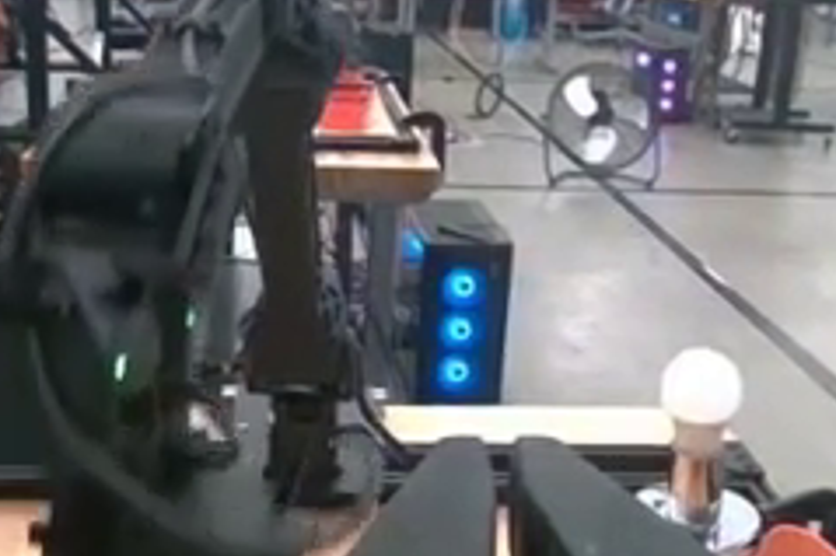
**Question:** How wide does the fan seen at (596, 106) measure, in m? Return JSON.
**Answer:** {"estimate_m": 0.55}

